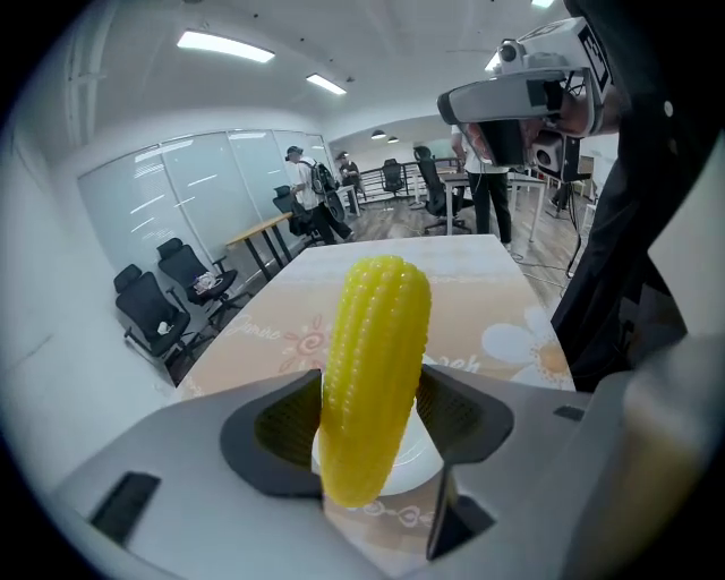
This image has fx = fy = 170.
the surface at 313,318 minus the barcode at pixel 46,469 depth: not in the image
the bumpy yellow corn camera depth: 76 millimetres
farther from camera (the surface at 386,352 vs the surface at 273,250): the surface at 273,250
